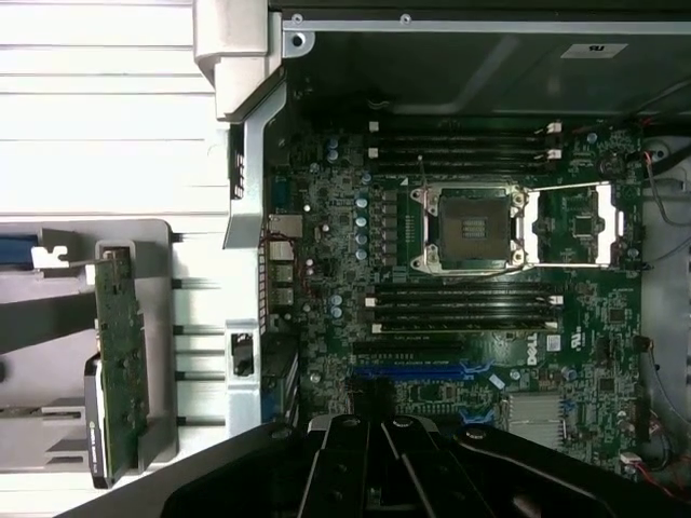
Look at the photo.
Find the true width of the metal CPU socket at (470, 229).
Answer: ~57 millimetres
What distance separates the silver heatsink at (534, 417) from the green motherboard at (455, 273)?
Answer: ~134 millimetres
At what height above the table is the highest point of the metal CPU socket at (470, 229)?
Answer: ~23 millimetres
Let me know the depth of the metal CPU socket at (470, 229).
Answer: ~345 millimetres
